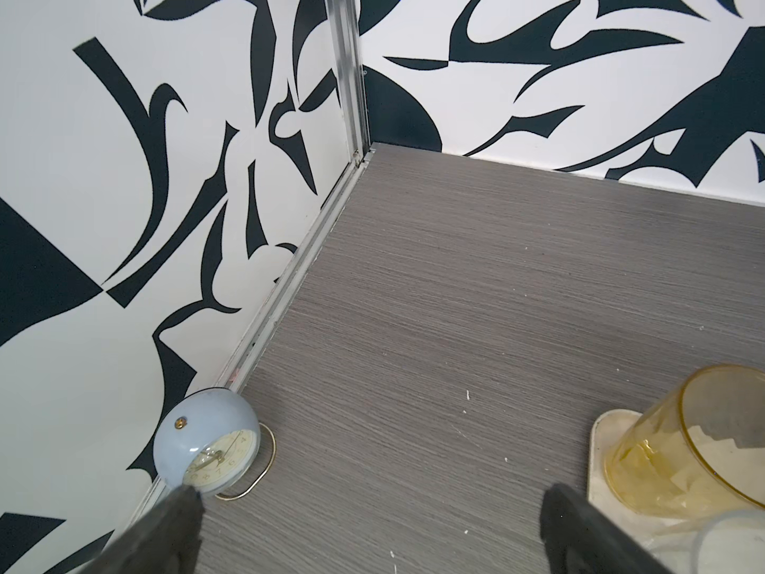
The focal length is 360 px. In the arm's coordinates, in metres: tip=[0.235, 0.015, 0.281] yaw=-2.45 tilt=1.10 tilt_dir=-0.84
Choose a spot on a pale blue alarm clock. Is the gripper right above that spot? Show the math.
Pale blue alarm clock: pixel (208, 431)
Where the gripper would land: (387, 561)
Offset right in the picture: about -0.141 m
Offset up in the picture: about 0.082 m
Picture right, in the arm's axes = (cos(yaw), sin(yaw)) = (cos(-2.45), sin(-2.45)) = (-0.770, -0.638)
Picture up, in the arm's axes = (-sin(yaw), cos(yaw)) = (0.638, -0.770)
Move = offset right * picture right + offset up * picture up = -0.141 * (-0.770, -0.638) + 0.082 * (0.638, -0.770) = (0.161, 0.027) m
Target = tip + move = (0.235, 0.015) + (0.161, 0.027) = (0.396, 0.042) m
Length of the move = sqrt(0.161^2 + 0.027^2) = 0.163 m
Lined up (within 0.02 m)? 0.163 >= 0.02, so no
